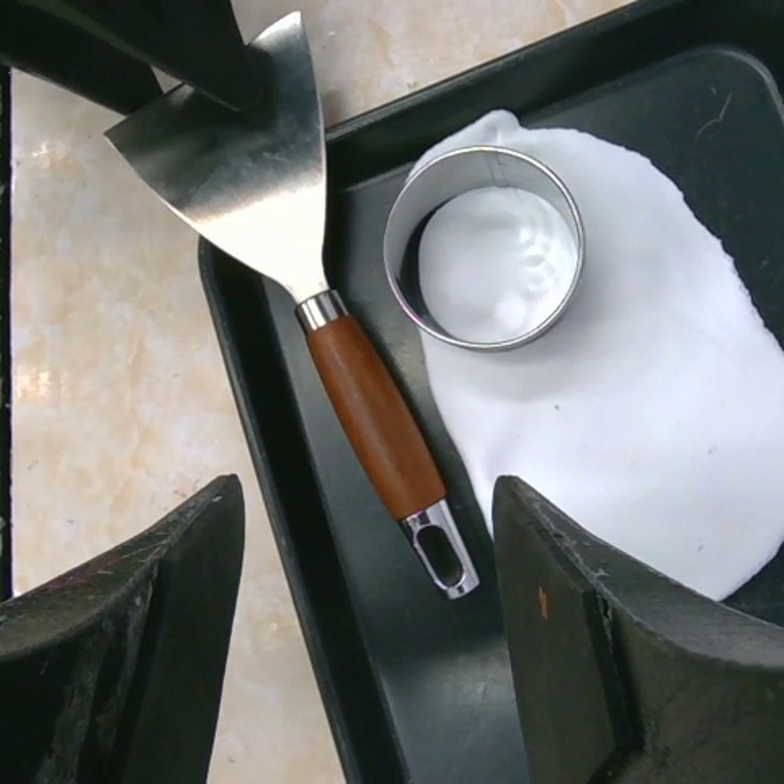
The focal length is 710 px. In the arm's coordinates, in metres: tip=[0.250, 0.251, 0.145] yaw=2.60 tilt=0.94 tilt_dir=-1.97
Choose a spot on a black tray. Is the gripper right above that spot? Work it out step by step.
Black tray: at (716, 85)
Spot straight below the gripper: (432, 469)
Gap right in the picture ≈ 0.105 m
Gap up in the picture ≈ 0.144 m
Picture right, in the arm's axes = (cos(yaw), sin(yaw)) = (cos(2.60), sin(2.60)) = (-0.857, 0.516)
Picture up, in the arm's axes = (-sin(yaw), cos(yaw)) = (-0.516, -0.857)
Move = gap right * picture right + gap up * picture up = 0.105 * (-0.857, 0.516) + 0.144 * (-0.516, -0.857) = (-0.164, -0.069) m
Target = tip + move = (0.250, 0.251) + (-0.164, -0.069) = (0.086, 0.182) m
Length of the move = sqrt((-0.164)^2 + (-0.069)^2) = 0.178 m
Lined up (within 0.02 m)? 0.178 >= 0.02, so no
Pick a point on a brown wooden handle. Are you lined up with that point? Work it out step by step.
Brown wooden handle: at (374, 417)
Spot straight below the gripper: (432, 469)
Gap right in the picture ≈ -0.021 m
Gap up in the picture ≈ 0.019 m
Picture right, in the arm's axes = (cos(yaw), sin(yaw)) = (cos(2.60), sin(2.60)) = (-0.857, 0.516)
Picture up, in the arm's axes = (-sin(yaw), cos(yaw)) = (-0.516, -0.857)
Move = gap right * picture right + gap up * picture up = -0.021 * (-0.857, 0.516) + 0.019 * (-0.516, -0.857) = (0.008, -0.027) m
Target = tip + move = (0.250, 0.251) + (0.008, -0.027) = (0.258, 0.224) m
Length of the move = sqrt(0.008^2 + (-0.027)^2) = 0.028 m
Lined up (within 0.02 m)? 0.028 >= 0.02, so no
